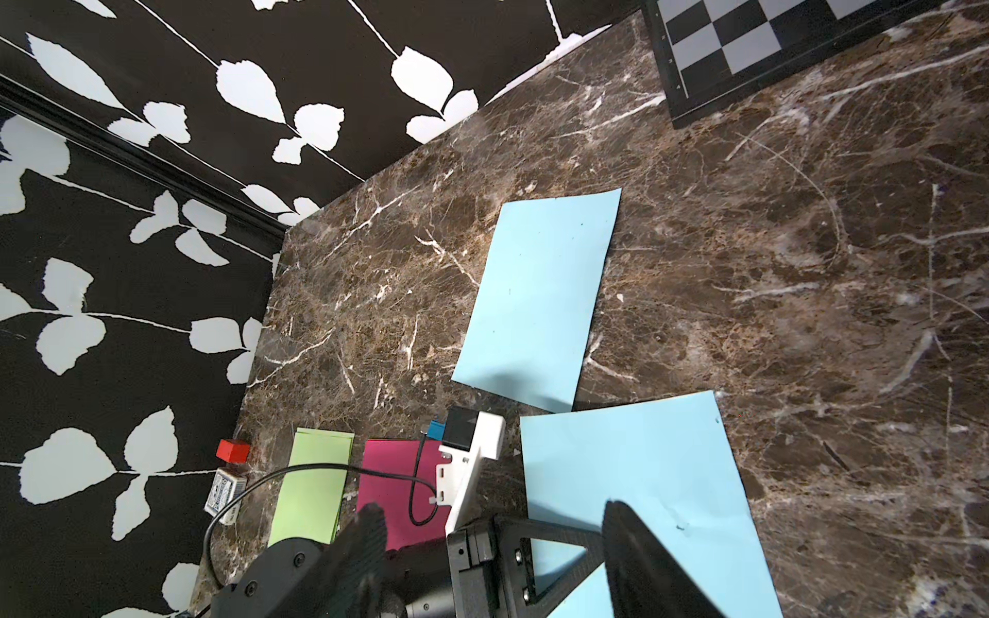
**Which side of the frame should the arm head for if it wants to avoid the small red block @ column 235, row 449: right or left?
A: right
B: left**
A

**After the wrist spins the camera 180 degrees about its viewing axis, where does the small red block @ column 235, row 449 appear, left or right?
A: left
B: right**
B

